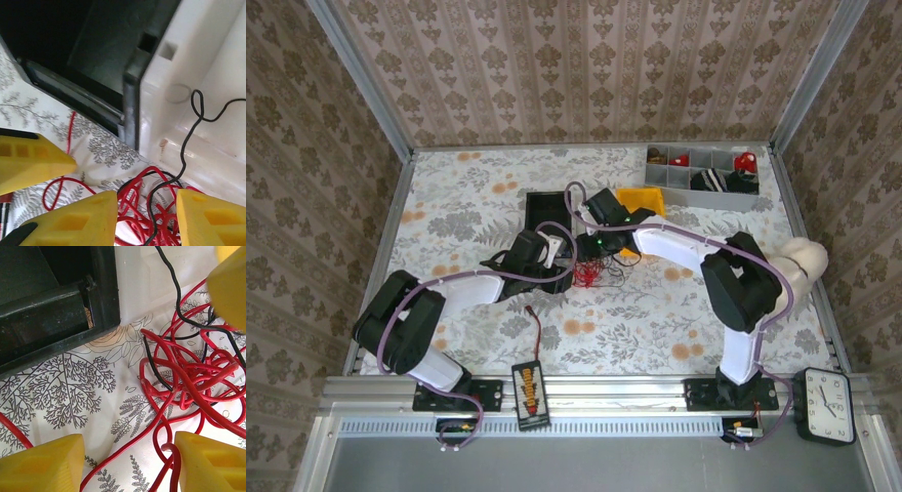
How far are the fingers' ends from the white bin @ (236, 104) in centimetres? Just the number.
9
